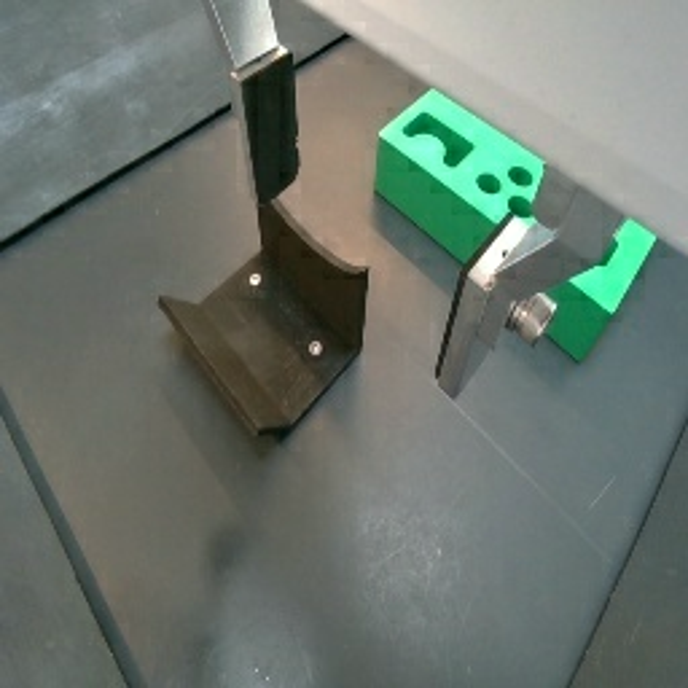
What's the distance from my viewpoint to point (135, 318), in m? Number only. 0.356
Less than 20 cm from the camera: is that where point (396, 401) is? nope
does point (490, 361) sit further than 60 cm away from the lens nope
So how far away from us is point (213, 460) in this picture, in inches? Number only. 11.8
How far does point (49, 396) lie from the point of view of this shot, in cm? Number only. 32.1
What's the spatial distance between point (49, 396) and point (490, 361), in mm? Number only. 349
